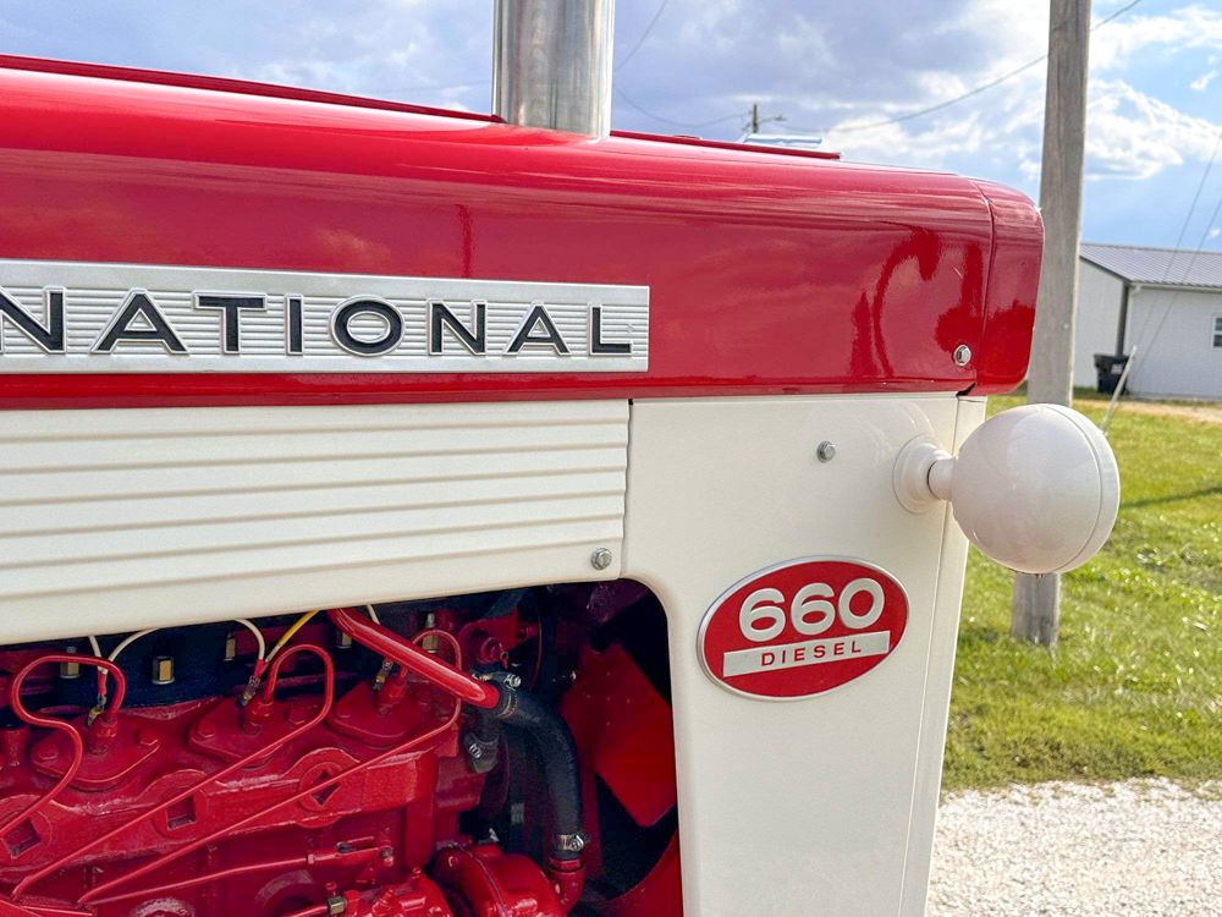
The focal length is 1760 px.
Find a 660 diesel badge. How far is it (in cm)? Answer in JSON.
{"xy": [803, 626], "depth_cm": 128.1}
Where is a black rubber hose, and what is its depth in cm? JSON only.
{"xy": [552, 764], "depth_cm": 131.2}
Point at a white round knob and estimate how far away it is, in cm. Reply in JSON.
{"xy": [1023, 486], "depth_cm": 119.6}
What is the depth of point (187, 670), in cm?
119.6
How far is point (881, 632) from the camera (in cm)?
131.8
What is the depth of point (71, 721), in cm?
116.8
